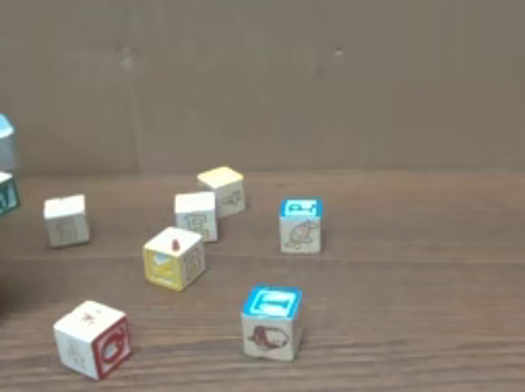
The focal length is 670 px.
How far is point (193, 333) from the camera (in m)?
0.420
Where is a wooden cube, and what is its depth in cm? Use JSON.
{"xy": [91, 331], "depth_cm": 37.8}
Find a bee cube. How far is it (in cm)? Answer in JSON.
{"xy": [269, 314], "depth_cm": 38.4}
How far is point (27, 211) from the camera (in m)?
0.592
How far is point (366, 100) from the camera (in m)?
0.610
